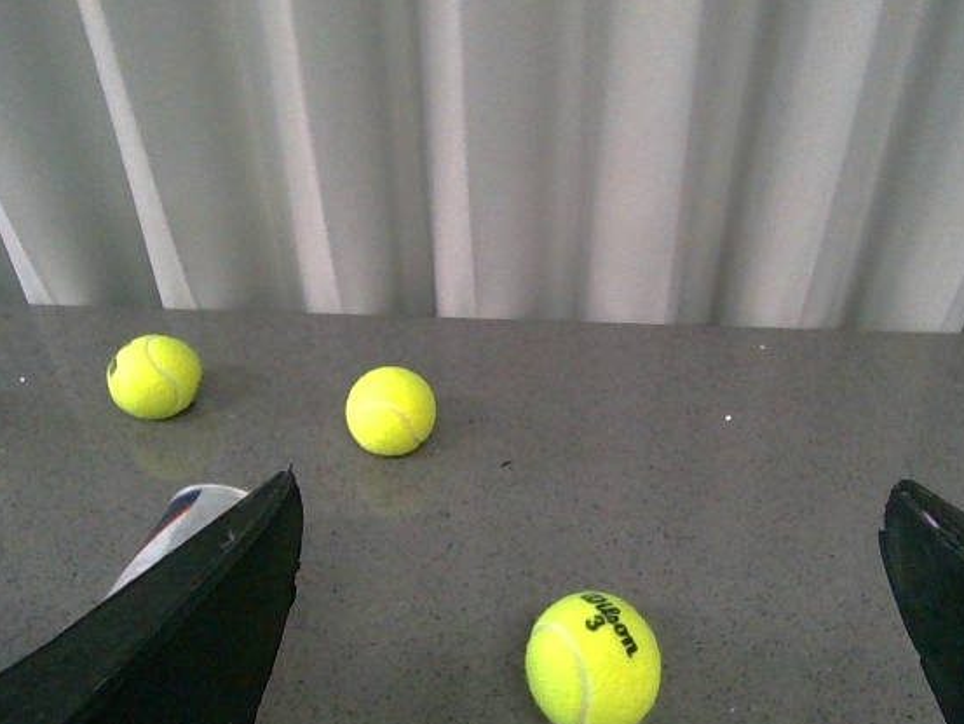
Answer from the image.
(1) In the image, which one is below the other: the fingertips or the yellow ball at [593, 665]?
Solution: The yellow ball at [593, 665] appears below the fingertips in the image.
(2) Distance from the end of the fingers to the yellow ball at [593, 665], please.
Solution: Looks like 25.9 centimeters.
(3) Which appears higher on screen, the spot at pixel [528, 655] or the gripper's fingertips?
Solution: In the photo, the gripper's fingertips appear higher than the spot at pixel [528, 655].
